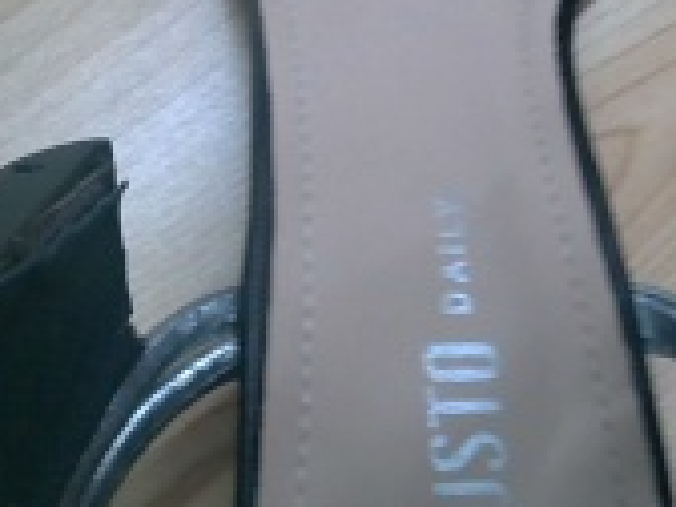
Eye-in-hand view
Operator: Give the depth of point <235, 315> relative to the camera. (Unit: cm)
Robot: Its depth is about 10.9 cm.
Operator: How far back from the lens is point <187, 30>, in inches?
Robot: Point <187, 30> sits about 6.1 in away.
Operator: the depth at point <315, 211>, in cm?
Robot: It's roughly 11.4 cm from the lens.
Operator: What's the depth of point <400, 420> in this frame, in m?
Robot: Its depth is about 0.104 m.
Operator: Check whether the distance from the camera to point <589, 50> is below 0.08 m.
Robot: no
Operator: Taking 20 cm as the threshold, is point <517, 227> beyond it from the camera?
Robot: no
